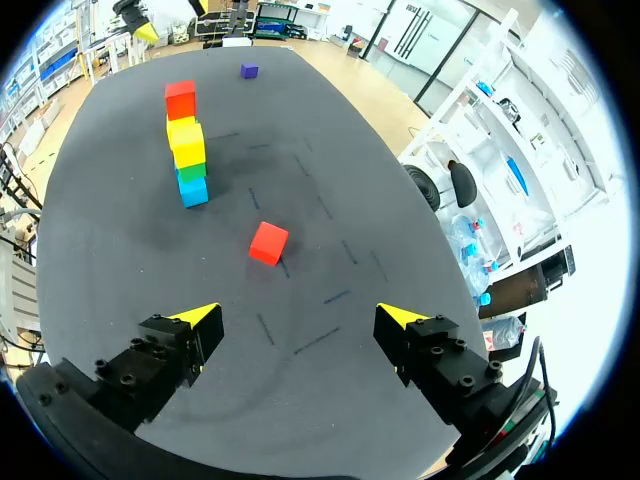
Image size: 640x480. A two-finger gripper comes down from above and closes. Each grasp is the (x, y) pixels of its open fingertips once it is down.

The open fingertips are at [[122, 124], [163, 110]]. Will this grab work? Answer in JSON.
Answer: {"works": false, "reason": "finger_hits_object"}

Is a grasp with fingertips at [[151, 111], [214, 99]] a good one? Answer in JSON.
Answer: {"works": true}

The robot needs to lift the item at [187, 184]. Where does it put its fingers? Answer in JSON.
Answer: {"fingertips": [[156, 126], [208, 111]]}

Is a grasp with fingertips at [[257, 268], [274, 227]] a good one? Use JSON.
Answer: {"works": true}

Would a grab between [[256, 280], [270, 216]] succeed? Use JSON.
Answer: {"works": true}

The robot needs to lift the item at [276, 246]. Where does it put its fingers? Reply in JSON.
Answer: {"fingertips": [[245, 238], [289, 256]]}

